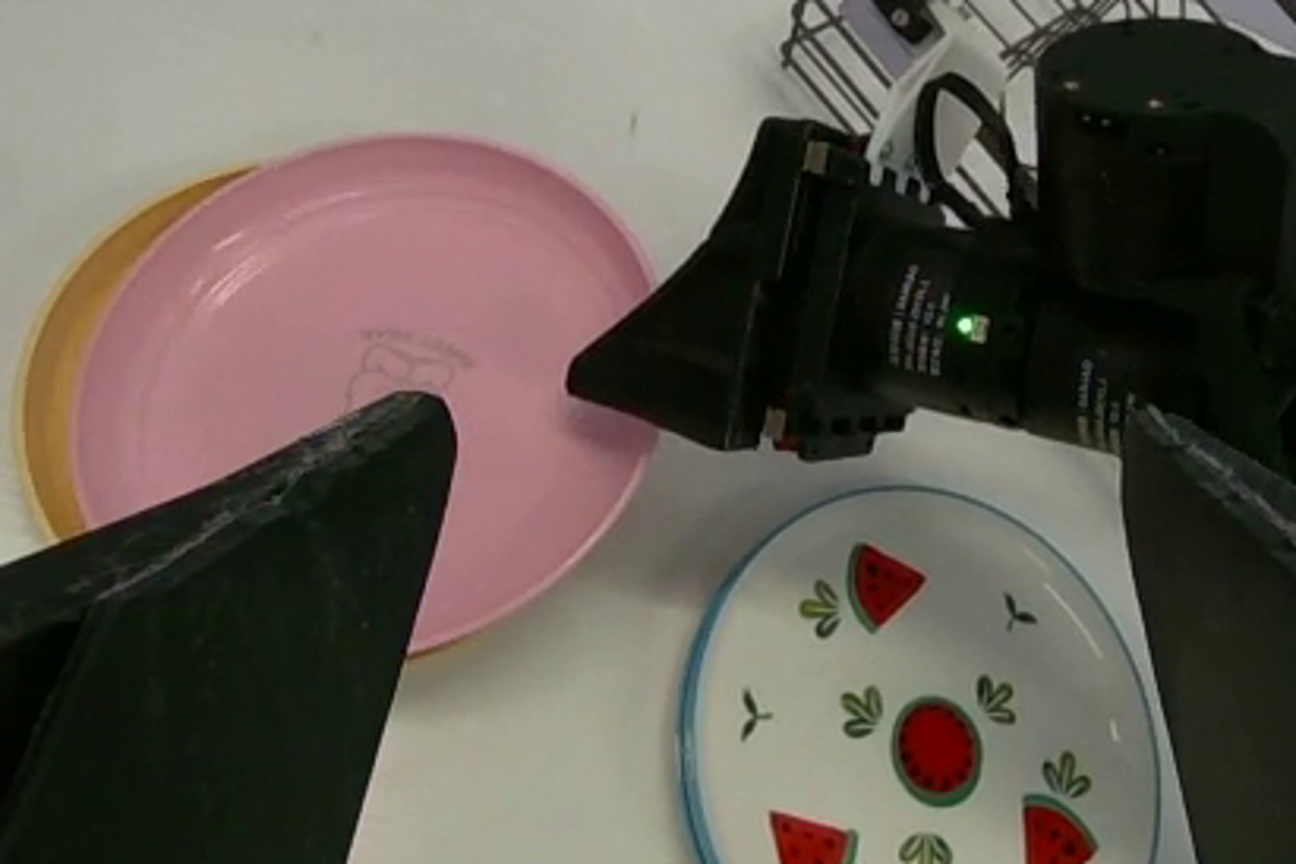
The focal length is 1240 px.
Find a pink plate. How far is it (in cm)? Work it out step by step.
Location: (357, 272)
Edge pixels: (134, 271), (641, 472)
Span in pixels = sqrt((641 - 134)^2 + (472 - 271)^2) = 545 px
True span ≈ 19.1 cm
Depth = focal length * true span / span in pixels = 1240 * 19.1 / 545 = 43.5 cm
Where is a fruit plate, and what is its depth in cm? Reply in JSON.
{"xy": [916, 720], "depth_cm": 49.7}
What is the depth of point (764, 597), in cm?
49.4
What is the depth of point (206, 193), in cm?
46.2
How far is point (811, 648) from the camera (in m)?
0.491
